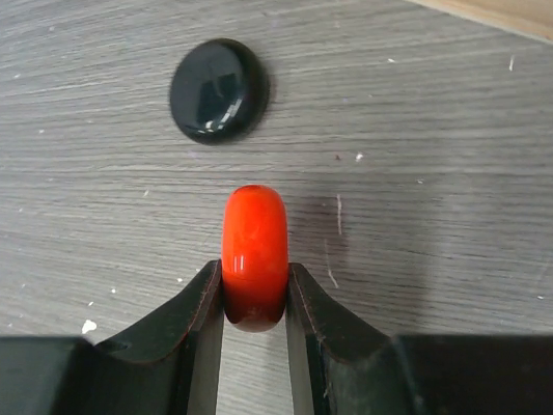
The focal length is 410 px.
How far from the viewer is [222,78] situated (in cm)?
18.0

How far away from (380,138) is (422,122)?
17 millimetres

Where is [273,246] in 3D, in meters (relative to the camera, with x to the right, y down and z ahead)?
(-0.001, 0.011, 0.120)

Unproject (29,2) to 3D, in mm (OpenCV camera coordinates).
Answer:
(-173, -144, 282)

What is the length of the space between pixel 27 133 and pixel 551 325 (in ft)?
0.982

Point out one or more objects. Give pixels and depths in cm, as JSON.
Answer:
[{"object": "shiny black round puck-like case", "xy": [219, 91], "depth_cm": 18.0}]

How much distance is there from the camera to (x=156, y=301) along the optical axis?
202 mm

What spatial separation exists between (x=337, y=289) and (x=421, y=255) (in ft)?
0.116

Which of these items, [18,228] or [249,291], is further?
[18,228]

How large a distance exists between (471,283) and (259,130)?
109 mm

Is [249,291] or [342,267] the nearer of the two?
[249,291]

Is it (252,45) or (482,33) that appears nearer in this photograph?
(482,33)

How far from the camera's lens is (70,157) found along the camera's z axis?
0.797 ft

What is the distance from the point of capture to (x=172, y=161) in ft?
0.687

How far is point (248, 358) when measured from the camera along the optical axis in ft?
0.581

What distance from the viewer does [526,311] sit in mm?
138

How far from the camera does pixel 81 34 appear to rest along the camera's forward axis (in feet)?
0.831

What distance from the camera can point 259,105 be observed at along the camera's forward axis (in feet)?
0.597
